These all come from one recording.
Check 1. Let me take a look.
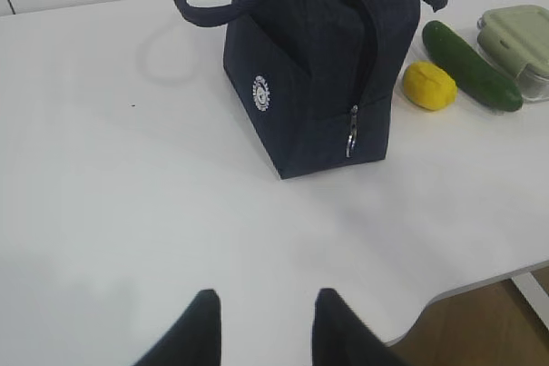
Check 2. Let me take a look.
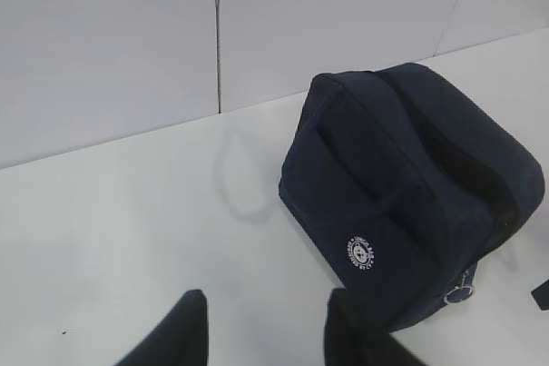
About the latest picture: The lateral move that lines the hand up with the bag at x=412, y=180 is 0.12m right.
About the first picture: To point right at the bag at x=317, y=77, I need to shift 0.05m right and 0.04m up.
